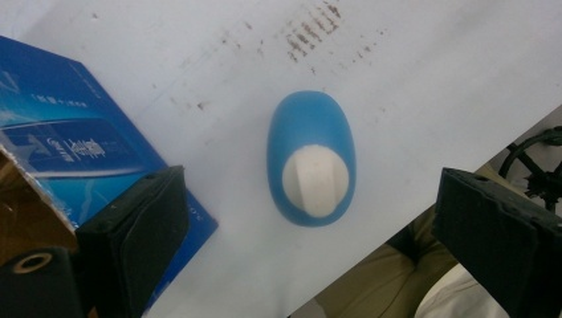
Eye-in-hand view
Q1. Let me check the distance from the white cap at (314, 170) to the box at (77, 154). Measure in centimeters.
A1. 18.7 cm

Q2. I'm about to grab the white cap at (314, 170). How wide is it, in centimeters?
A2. 3.2 cm

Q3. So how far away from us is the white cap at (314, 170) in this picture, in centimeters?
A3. 13.5 cm

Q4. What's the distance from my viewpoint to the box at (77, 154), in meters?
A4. 0.215 m

